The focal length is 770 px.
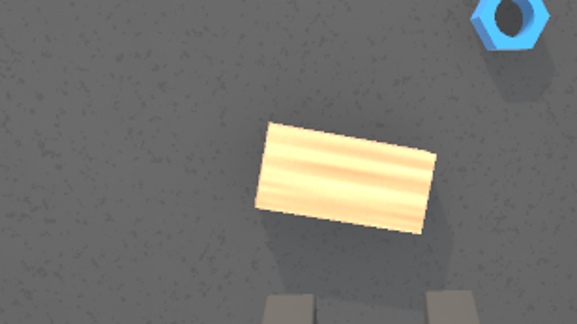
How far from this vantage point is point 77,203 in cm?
23.9

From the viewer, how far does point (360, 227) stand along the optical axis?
0.244 meters

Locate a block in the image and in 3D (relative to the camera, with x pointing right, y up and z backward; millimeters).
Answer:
(345, 178), at (17, -5, -224)

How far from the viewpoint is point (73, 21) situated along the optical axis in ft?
0.770

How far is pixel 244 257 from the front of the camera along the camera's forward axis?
243 mm

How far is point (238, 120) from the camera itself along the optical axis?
0.239 meters

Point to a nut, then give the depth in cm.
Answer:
[527,6], 23.3 cm

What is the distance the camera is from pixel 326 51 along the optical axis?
23.8cm

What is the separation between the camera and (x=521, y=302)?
24.8 cm
